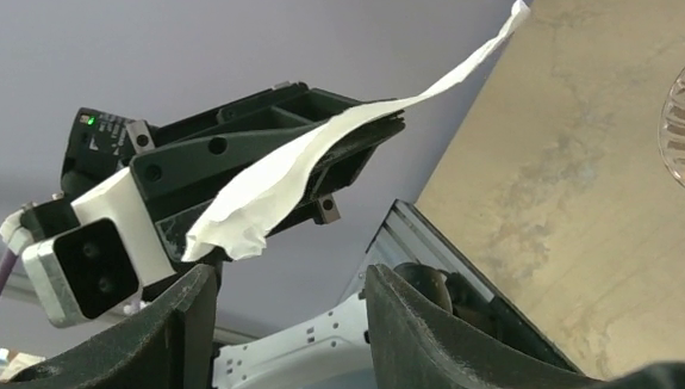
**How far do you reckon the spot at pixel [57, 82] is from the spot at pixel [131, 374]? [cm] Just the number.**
62.6

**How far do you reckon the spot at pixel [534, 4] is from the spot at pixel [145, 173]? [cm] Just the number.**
61.5

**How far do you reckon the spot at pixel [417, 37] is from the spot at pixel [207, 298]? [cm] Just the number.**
63.6

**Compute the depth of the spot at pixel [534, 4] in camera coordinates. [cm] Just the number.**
69.4

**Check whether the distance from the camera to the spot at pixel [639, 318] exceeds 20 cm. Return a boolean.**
True

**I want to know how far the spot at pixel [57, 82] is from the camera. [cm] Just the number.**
59.2

